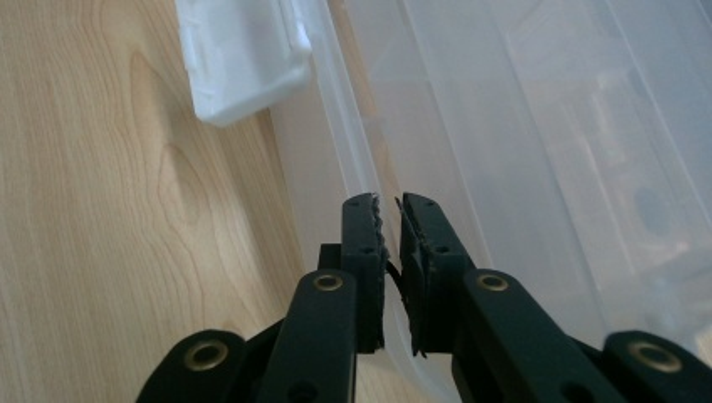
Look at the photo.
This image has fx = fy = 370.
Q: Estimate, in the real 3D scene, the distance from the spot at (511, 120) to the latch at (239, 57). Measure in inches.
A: 7.6 in.
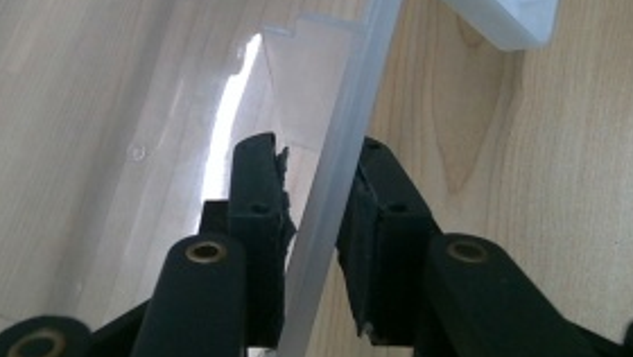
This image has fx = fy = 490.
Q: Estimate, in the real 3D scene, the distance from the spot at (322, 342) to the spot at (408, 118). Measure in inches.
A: 3.4 in.
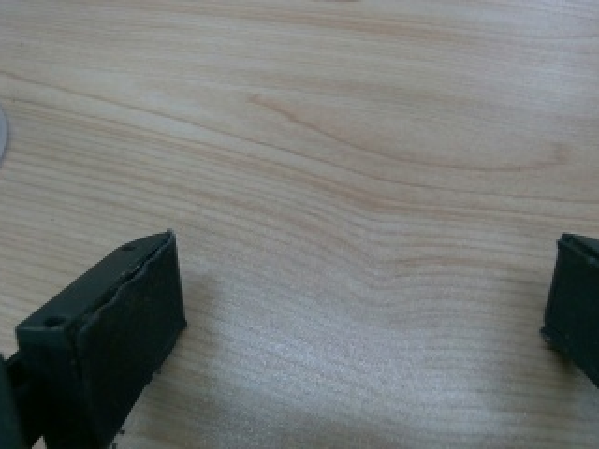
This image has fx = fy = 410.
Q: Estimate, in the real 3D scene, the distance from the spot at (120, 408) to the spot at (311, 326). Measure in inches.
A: 1.7 in.
